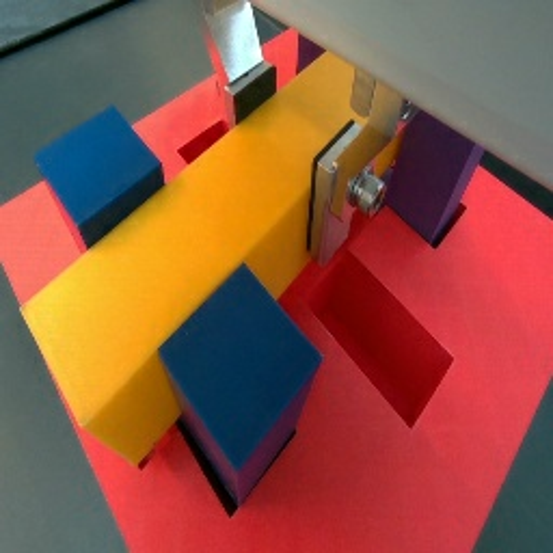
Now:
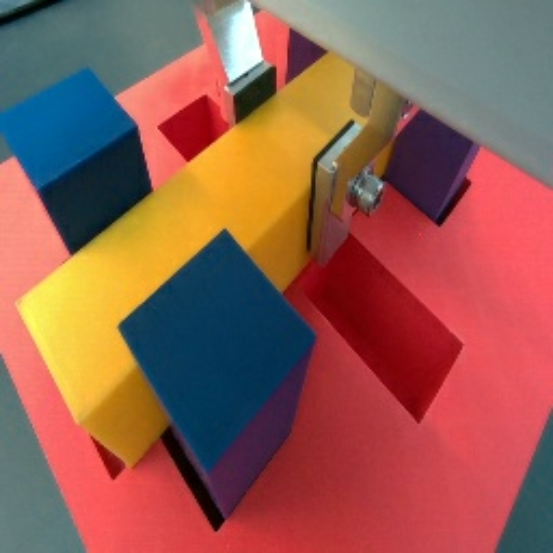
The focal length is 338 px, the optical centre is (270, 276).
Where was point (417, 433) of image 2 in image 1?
[409, 437]
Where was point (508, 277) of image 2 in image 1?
[497, 297]
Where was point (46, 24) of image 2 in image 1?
[70, 46]
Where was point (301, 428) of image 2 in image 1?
[305, 430]
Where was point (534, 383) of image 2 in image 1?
[517, 395]
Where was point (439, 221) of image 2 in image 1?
[435, 243]
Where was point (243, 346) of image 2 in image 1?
[257, 361]
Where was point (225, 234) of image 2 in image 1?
[243, 265]
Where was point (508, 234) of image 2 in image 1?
[499, 256]
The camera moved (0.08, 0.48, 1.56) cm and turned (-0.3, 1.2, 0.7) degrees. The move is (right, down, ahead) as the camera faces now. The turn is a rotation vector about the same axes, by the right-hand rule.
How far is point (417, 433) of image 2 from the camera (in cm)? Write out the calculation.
In image 1: (409, 437)
Lens distortion: small, but non-square pixels can throw off triangulation
Estimated depth ≈ 11.7 cm
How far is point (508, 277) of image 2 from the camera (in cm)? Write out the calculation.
In image 1: (497, 297)
Lens distortion: small
Without the rotation = (497, 297) rotated by (0.3, -1.2, -0.7) degrees = (487, 292)
Parallax in x = 487 − 508 = -21 px
Pixels from centre = 487 − 270 = 217 px
Depth = (focal length × move right − pixels from centre × move ahead) ÷ parallax = (338 × 0.08 − 217 × 1.56) ÷ (-21) = (27.04 − 338.52) ÷ (-21) = -311.48 ÷ (-21) = 14.8 cm
